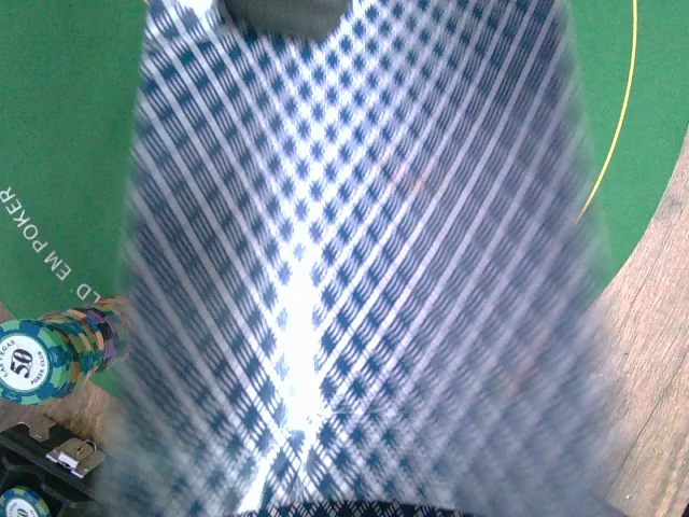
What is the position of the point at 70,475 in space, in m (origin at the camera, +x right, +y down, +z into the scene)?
(-0.170, 0.130, 0.254)

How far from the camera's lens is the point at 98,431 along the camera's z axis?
0.936ft

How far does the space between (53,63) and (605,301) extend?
37.1cm

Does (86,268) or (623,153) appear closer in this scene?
(623,153)

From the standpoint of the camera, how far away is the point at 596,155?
238mm

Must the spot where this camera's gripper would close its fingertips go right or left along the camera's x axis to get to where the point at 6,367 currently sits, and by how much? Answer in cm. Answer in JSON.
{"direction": "left", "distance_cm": 15.9}

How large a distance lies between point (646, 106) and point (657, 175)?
0.128ft

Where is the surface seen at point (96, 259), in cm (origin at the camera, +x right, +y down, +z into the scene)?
(-16.5, -0.2, 27.3)

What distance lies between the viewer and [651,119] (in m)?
0.234

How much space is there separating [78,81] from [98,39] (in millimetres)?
29

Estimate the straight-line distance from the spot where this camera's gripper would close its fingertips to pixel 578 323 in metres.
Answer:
0.206

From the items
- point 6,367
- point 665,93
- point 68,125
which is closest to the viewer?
point 6,367

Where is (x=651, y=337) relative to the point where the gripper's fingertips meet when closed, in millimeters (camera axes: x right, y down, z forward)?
(179, 10, 151)

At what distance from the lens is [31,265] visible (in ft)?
0.911

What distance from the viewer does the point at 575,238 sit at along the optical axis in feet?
0.801

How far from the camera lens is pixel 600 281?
245mm

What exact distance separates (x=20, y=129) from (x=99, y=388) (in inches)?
6.97

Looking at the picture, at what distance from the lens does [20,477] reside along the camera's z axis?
271 millimetres

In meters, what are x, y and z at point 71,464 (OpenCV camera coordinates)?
(-0.170, 0.124, 0.256)

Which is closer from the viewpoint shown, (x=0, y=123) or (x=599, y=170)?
(x=599, y=170)

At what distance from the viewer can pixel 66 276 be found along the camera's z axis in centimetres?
27.6

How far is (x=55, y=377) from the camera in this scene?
19.2 cm

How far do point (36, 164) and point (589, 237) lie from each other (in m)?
0.348

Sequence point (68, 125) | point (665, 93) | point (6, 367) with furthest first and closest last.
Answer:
point (68, 125), point (665, 93), point (6, 367)

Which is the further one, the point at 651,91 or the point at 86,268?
the point at 86,268

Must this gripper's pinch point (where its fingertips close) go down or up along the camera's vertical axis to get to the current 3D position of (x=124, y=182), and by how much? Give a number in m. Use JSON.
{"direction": "up", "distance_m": 0.085}

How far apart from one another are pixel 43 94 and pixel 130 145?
67 mm
